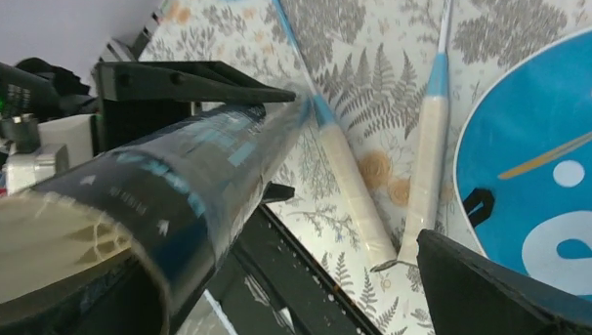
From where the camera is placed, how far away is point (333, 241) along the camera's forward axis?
1.465ft

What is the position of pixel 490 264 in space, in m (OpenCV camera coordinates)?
(0.048, 0.024, 0.102)

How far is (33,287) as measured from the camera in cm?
11.8

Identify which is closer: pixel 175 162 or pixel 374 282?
pixel 175 162

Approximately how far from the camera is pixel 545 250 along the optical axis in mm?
324

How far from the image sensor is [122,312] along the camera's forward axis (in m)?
0.101

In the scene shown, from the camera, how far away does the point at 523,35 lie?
0.387 metres

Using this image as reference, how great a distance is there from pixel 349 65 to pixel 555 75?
0.208m

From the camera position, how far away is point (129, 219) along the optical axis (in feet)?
0.359

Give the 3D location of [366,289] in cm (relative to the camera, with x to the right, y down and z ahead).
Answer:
(7.0, 12.2, 41.5)

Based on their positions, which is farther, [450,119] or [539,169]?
[450,119]

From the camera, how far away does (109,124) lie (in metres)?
0.267

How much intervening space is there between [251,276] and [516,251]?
28.4cm

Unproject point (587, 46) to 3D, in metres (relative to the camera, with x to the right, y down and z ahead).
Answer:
(0.236, -0.098, 0.341)

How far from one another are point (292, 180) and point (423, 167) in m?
0.159

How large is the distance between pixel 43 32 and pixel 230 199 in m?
0.705

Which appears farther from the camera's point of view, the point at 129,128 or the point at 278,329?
the point at 278,329

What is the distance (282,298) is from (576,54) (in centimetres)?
36.0

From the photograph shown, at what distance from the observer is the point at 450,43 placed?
1.389ft

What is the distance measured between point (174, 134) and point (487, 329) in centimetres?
14.0

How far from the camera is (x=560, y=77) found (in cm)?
34.7

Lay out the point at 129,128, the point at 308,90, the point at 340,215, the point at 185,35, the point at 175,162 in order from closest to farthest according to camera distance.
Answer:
the point at 175,162
the point at 129,128
the point at 340,215
the point at 308,90
the point at 185,35

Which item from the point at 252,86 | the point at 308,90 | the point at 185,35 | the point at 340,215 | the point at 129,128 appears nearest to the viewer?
the point at 129,128
